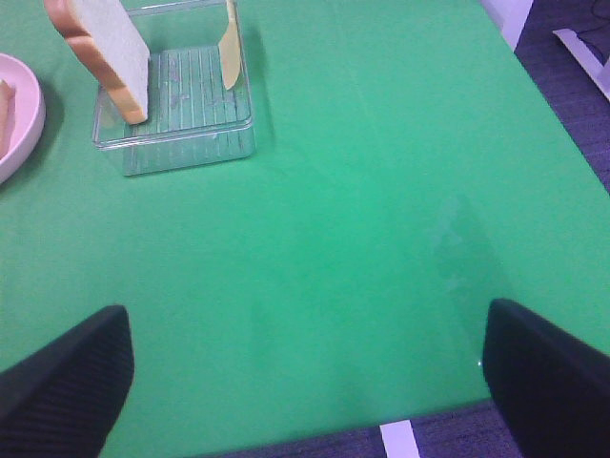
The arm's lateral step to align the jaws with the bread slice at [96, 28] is 6 inches to the left.
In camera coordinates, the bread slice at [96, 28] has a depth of 15 inches.
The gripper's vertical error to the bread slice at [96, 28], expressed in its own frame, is 3 inches up.
